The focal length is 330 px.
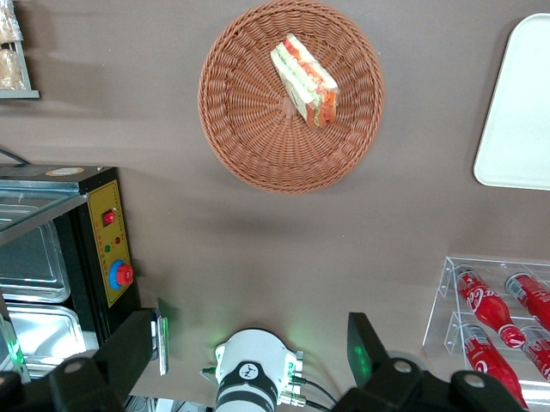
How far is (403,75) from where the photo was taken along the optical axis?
54.5 centimetres

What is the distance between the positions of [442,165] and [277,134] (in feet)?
0.980

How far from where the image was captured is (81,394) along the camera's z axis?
0.300 ft

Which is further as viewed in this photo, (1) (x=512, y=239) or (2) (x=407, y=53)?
(1) (x=512, y=239)

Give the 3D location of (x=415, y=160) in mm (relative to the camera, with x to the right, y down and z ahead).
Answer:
(246, -89, 592)

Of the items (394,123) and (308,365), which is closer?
(394,123)

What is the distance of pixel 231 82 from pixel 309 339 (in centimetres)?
56.5

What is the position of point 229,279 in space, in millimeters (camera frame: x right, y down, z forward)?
(-104, 148, 719)

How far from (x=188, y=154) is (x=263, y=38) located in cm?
24.4

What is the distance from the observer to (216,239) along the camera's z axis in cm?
68.6

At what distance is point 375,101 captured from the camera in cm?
51.5

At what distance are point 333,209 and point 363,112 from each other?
0.189 metres

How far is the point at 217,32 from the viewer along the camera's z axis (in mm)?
551

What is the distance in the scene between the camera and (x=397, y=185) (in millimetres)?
612

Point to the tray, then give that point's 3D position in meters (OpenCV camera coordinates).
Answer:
(518,112), at (0.398, -0.161, 0.547)

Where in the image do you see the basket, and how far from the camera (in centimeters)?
[249, 103], 57.4 centimeters

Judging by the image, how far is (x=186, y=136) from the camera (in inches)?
24.27

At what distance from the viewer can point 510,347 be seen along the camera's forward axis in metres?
0.503

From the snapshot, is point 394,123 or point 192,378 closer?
point 394,123
